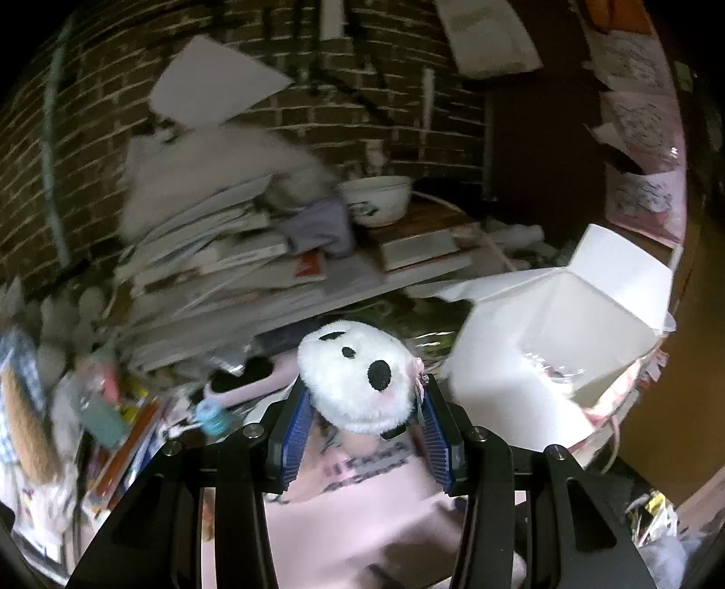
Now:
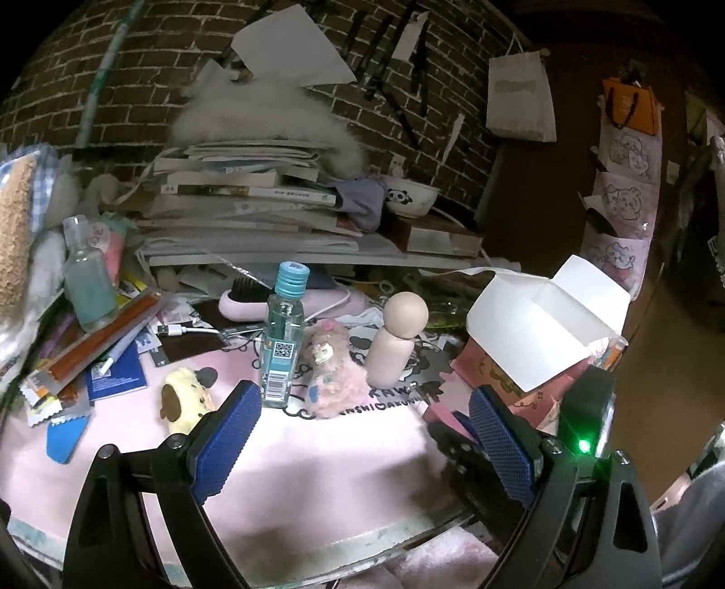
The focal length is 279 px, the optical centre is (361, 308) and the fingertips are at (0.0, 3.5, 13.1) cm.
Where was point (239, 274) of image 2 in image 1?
[213, 365]
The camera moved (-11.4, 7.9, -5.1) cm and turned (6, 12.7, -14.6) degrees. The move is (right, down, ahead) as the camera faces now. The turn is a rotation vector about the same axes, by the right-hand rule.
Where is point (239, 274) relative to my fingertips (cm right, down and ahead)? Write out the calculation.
Same point in image 1: (213, 365)
Lens distortion: too large to triangulate
Depth: about 29.2 cm
Right of the camera: about -13.8 cm
Down from the camera: about -3.9 cm
From the fingertips = (right, down, depth) - fingertips = (-13.8, -3.9, 29.2) - (0.0, 3.5, 13.1) = (-13.8, -7.4, 16.1) cm
Is that point where the fingertips would close? no
